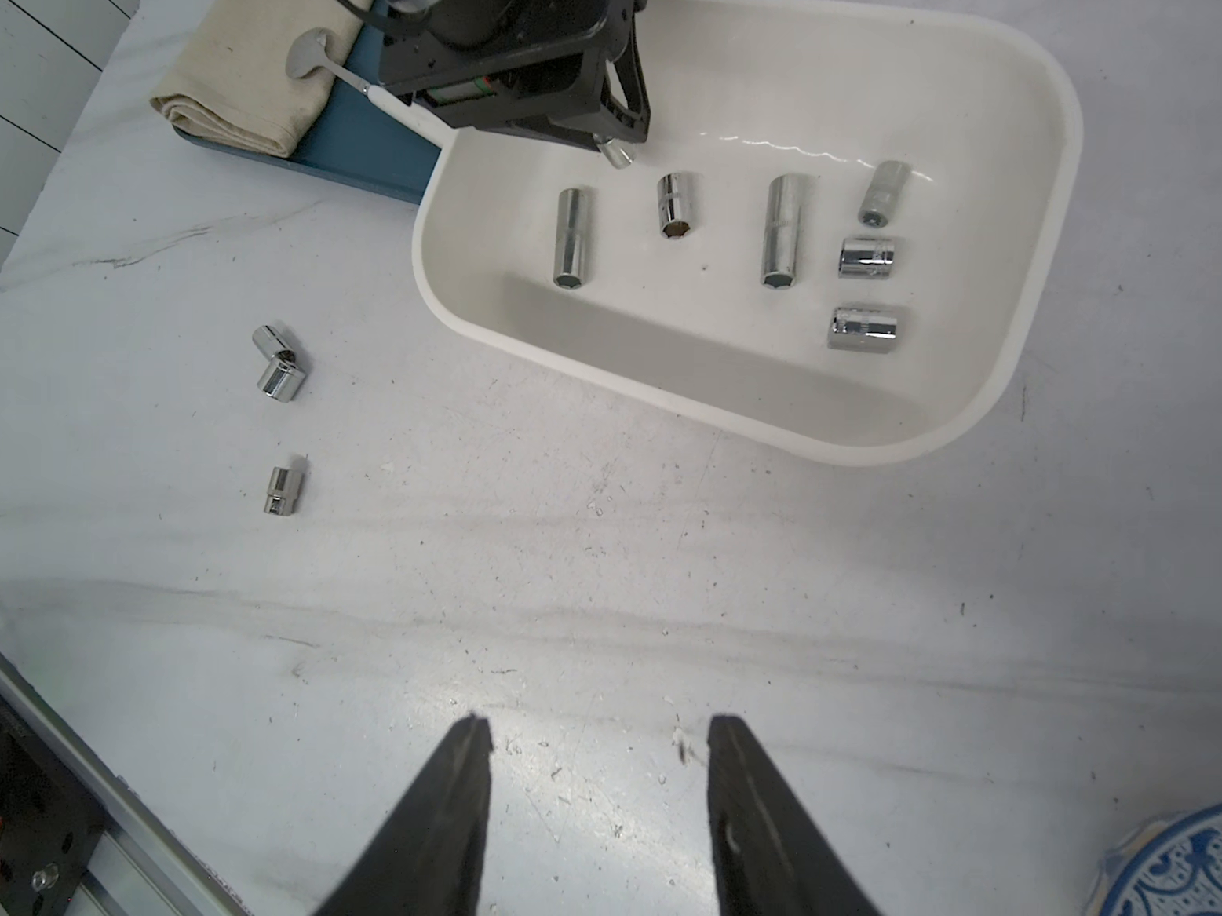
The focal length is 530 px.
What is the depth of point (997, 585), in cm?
21.5
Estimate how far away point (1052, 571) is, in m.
0.211
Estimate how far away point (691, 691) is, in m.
0.238
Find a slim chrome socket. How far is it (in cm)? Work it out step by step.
Location: (788, 187)
Edges: (775, 288), (789, 174)
Size in pixels = sqrt((789 - 775)^2 + (288 - 174)^2) = 115 px
Physical size ≈ 5.4 cm
Depth = focal length * physical size / size in pixels = 530 * 5.4 / 115 = 24.9 cm
